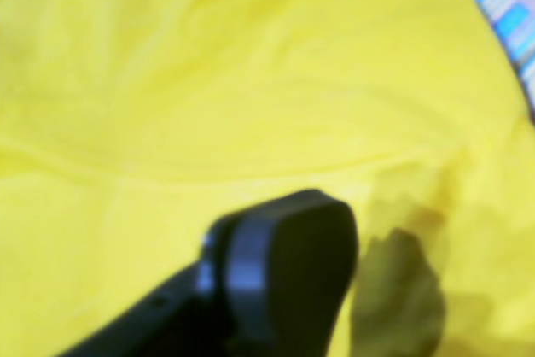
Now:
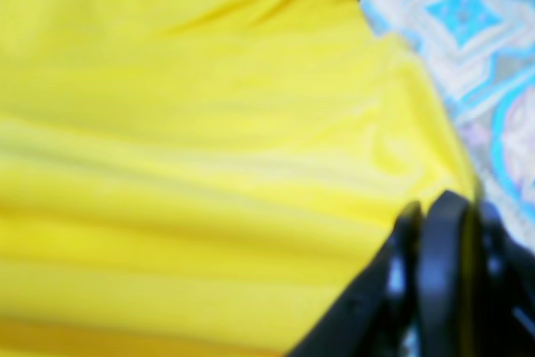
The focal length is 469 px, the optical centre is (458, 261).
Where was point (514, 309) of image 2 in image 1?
on the gripper
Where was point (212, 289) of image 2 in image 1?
out of view
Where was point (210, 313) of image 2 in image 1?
out of view
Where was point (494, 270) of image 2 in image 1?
on the gripper
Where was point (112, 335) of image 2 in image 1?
out of view
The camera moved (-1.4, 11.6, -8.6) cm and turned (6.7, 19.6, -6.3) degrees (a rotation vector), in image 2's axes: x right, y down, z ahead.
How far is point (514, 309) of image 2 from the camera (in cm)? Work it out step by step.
Match in image 1: it moves with the camera, so can't triangulate
Estimated depth: about 8.8 cm
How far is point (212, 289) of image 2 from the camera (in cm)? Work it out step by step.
Match in image 1: out of view, so can't triangulate
Estimated depth: about 14.8 cm
